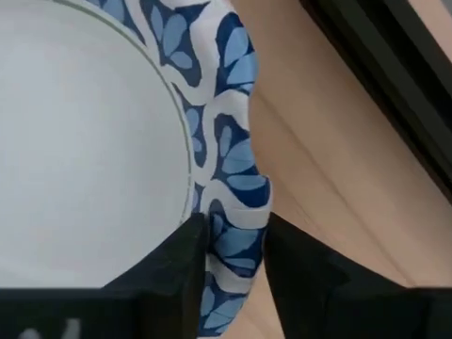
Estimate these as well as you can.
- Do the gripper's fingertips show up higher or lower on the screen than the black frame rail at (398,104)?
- Lower.
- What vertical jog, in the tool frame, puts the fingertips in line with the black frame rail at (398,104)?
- Up: 3.8 cm.
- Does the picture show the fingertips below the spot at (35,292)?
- No.
